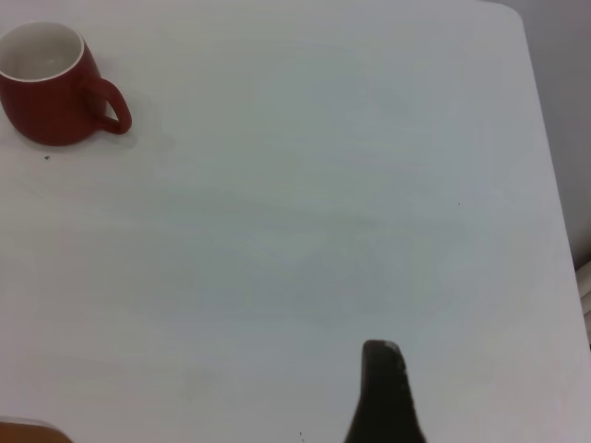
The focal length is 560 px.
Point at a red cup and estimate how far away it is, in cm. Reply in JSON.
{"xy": [54, 92], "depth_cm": 48.1}
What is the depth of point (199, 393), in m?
0.438
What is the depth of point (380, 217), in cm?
53.2
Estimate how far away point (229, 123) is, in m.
0.574
